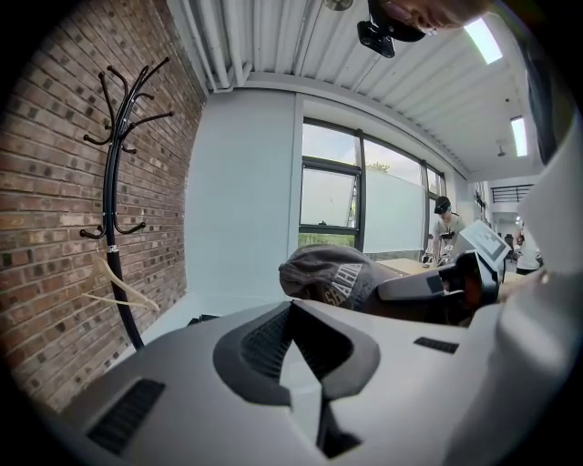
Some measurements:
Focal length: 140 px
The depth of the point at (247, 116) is 1.25 m.
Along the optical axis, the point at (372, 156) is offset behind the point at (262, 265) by 0.43 m.
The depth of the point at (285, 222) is 1.41 m.
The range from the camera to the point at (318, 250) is 0.23 m.
